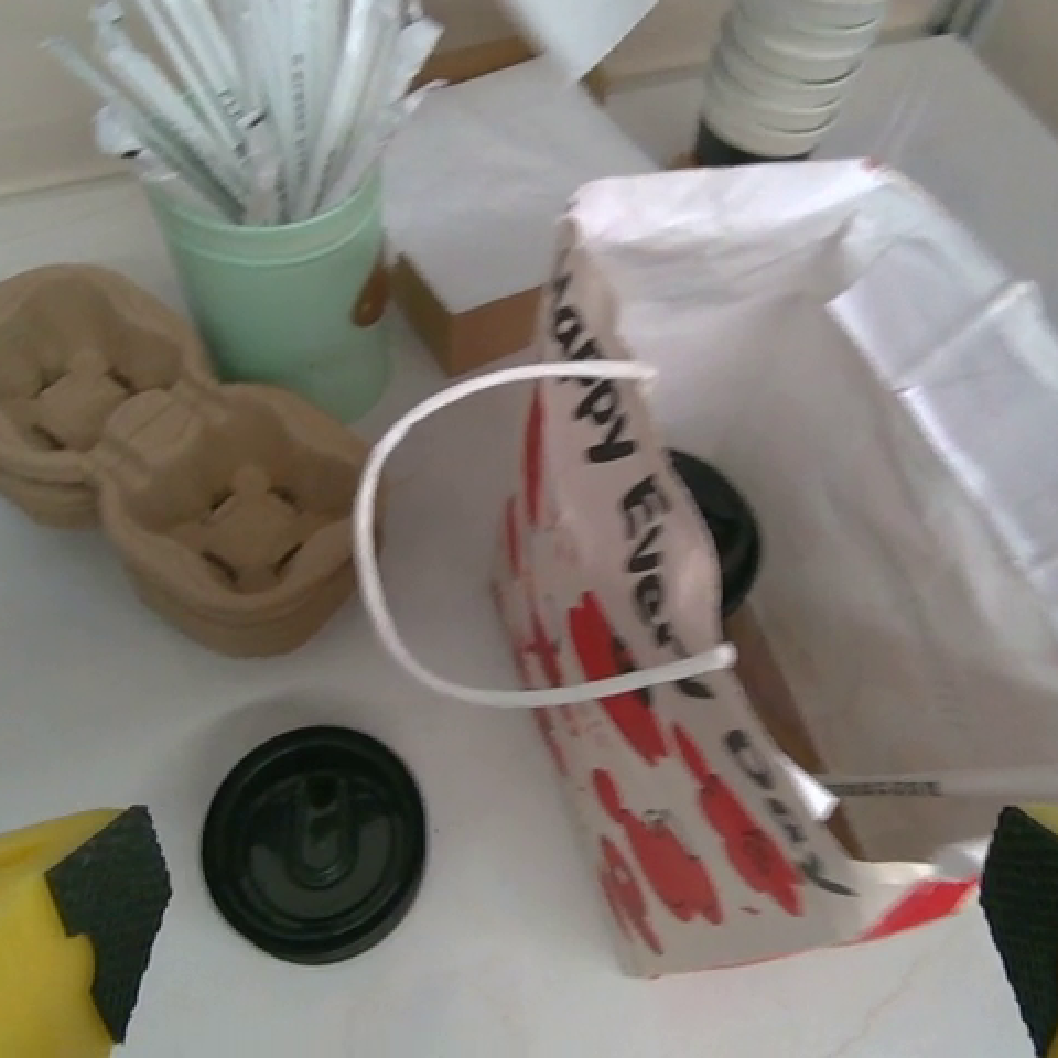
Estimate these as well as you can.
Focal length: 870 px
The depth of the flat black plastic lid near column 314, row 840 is 36 cm.
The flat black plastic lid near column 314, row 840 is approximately 9 cm in width.
